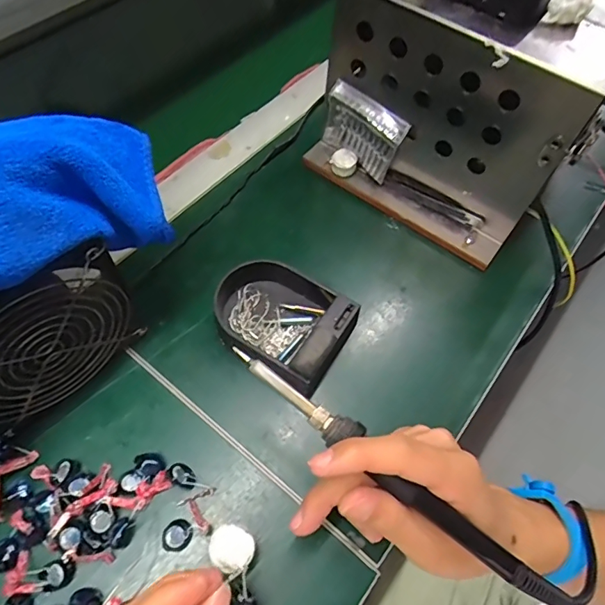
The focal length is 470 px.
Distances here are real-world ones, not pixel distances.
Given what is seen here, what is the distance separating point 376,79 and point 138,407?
0.312 m

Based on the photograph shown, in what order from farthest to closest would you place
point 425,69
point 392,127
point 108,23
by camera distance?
1. point 108,23
2. point 392,127
3. point 425,69

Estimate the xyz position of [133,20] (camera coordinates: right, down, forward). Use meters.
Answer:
(-0.386, -0.646, 1.076)

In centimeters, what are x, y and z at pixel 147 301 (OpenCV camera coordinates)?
(-12.5, -0.1, 37.8)

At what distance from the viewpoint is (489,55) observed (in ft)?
1.009

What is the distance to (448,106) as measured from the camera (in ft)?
1.157

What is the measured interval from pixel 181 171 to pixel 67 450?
10.37 inches

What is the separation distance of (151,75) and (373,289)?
1.044 metres

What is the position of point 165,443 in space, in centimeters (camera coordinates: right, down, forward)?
(-9.5, 9.7, 32.5)

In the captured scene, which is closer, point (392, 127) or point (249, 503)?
point (249, 503)

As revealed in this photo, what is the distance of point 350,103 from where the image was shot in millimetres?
399

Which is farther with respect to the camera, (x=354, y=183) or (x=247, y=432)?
(x=354, y=183)

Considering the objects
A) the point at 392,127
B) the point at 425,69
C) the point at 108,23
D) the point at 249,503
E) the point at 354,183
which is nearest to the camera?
the point at 249,503

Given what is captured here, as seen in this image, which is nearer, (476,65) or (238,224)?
(476,65)

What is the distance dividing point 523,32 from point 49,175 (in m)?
0.307

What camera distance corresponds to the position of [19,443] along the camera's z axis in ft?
1.046

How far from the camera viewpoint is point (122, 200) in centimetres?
26.3

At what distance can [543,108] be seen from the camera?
1.030 ft

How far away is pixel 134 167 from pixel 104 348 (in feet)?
0.426

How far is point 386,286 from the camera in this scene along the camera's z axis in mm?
395

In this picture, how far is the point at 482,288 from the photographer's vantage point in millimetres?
411

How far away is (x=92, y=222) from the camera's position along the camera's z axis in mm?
252

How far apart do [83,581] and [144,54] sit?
1166 mm
